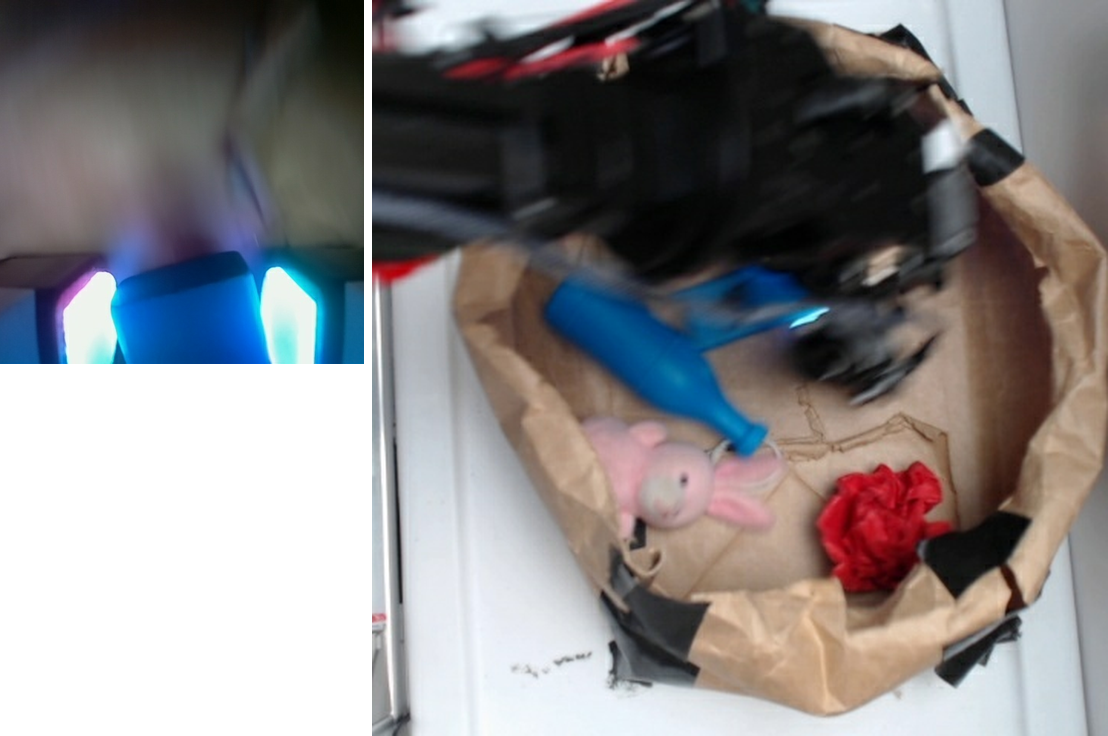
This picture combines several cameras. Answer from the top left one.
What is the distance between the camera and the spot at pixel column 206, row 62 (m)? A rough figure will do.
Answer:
0.10 m
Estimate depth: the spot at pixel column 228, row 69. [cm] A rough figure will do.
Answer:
10 cm
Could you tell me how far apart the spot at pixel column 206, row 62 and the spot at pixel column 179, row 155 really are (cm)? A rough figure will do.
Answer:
4 cm
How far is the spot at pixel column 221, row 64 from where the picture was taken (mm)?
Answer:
98 mm
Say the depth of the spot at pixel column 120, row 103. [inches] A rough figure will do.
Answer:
4 in
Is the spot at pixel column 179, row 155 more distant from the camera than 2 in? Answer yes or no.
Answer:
Yes
